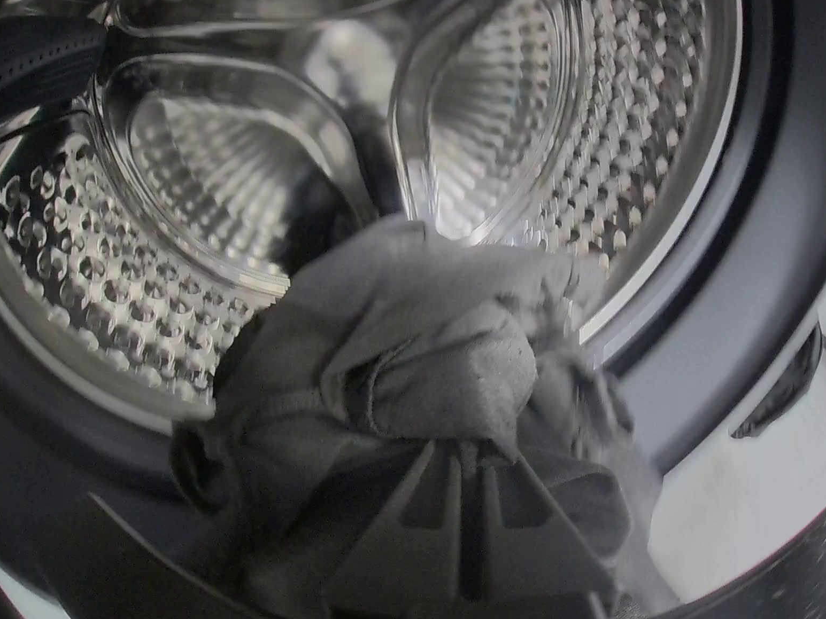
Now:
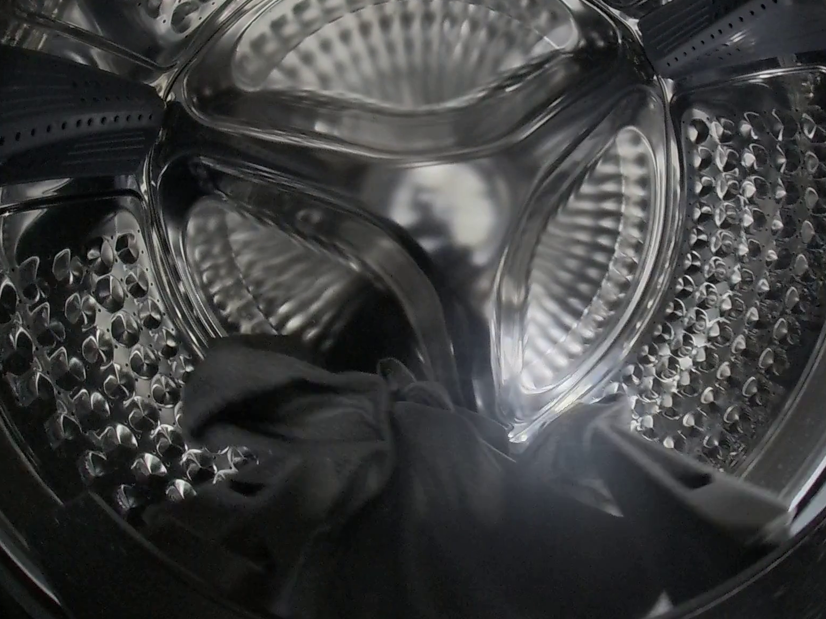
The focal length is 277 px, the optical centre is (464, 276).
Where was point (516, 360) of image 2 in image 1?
[431, 197]
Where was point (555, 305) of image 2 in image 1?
[462, 148]
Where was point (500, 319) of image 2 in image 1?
[410, 157]
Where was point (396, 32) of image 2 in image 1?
out of view
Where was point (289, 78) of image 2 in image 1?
out of view
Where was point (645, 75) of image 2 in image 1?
out of view
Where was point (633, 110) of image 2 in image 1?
out of view
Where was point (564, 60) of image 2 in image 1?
out of view
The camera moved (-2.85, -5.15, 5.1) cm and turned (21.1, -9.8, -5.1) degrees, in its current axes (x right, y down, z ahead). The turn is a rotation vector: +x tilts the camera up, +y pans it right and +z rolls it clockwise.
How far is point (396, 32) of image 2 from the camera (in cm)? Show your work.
In image 1: out of view, so can't triangulate
Depth by eye: about 15.5 cm
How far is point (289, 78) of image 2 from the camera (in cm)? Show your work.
In image 1: out of view, so can't triangulate
Depth by eye: about 15.0 cm
